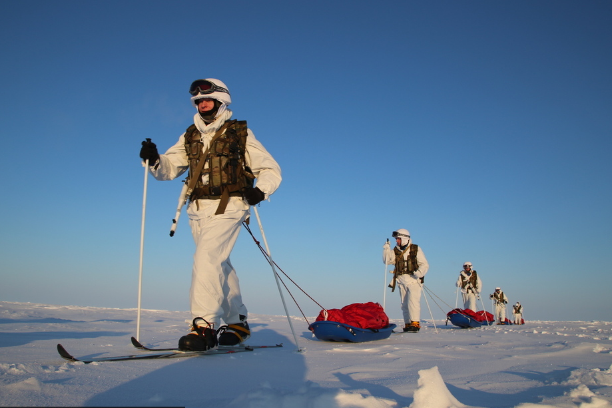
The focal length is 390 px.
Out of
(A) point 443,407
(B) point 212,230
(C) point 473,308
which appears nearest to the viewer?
(A) point 443,407

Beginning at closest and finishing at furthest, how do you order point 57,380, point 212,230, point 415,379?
point 57,380 → point 415,379 → point 212,230

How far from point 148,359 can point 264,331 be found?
15.7 ft

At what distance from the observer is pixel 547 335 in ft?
24.1

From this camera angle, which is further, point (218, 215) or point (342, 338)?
point (342, 338)

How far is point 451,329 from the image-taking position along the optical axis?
39.1 ft

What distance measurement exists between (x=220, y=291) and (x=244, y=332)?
32.7 inches

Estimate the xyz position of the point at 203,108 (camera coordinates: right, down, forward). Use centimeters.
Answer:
(-124, -115, 472)

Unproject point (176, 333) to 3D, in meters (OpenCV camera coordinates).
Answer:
(-1.97, 1.97, 5.96)

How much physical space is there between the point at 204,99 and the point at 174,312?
11.9 m

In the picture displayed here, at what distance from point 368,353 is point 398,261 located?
7110 mm

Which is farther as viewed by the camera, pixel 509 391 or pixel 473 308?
pixel 473 308

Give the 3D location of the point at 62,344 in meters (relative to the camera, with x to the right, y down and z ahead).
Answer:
(-2.47, 1.42, 3.98)

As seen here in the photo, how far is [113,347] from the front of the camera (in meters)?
3.88

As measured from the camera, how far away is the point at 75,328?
6.07 meters

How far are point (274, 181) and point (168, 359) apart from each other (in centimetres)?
219

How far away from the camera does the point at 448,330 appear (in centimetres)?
1048

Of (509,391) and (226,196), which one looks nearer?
(509,391)

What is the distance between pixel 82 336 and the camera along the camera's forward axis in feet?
16.4

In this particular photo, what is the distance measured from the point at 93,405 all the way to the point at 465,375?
237 centimetres

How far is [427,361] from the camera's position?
138 inches

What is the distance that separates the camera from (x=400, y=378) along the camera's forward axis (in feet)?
8.36

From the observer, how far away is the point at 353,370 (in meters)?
2.90
